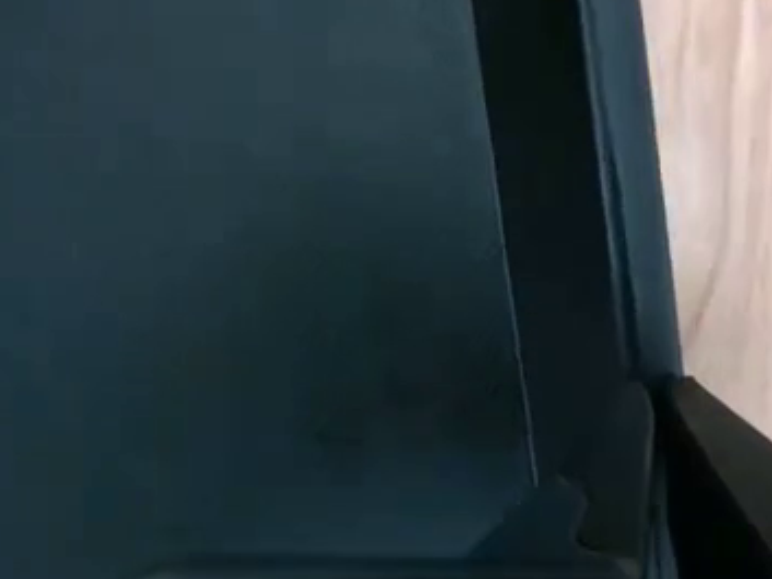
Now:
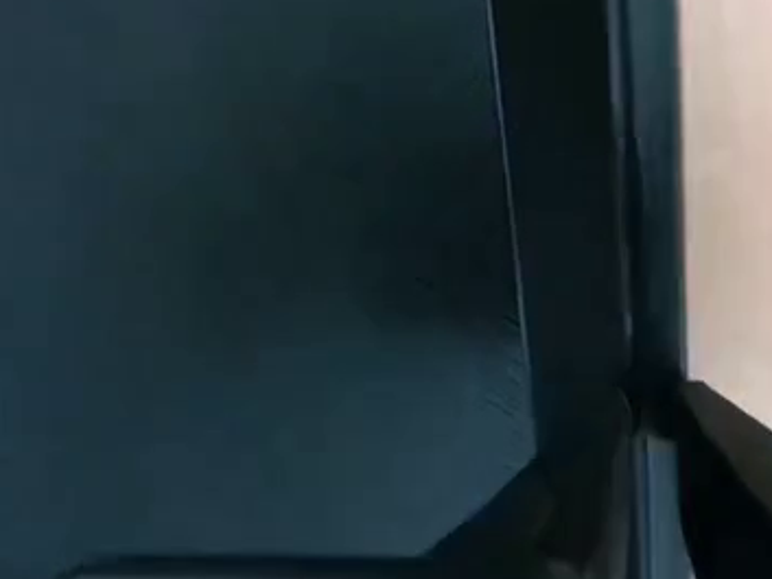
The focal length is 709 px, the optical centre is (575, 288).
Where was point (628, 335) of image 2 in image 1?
moved
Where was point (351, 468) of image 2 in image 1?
out of view
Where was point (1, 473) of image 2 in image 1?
out of view
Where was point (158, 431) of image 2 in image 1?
out of view
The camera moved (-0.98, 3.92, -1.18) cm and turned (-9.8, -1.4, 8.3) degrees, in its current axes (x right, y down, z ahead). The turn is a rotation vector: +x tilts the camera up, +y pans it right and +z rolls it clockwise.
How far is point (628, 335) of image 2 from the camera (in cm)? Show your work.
Same point in image 1: it moved, so can't triangulate
Estimated depth ~ 12.1 cm
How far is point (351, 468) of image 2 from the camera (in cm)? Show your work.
Same point in image 1: out of view, so can't triangulate
Estimated depth ~ 13.6 cm
